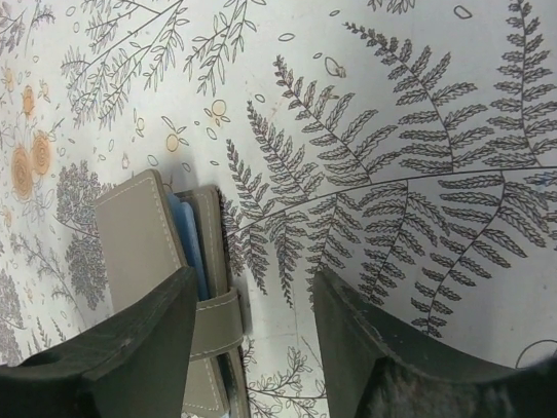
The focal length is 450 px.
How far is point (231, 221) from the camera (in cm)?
17.9
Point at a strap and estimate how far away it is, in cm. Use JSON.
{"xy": [219, 332], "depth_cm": 16.9}
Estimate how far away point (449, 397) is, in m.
0.045
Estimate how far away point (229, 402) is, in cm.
18.5
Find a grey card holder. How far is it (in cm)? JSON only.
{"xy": [143, 252], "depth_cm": 19.1}
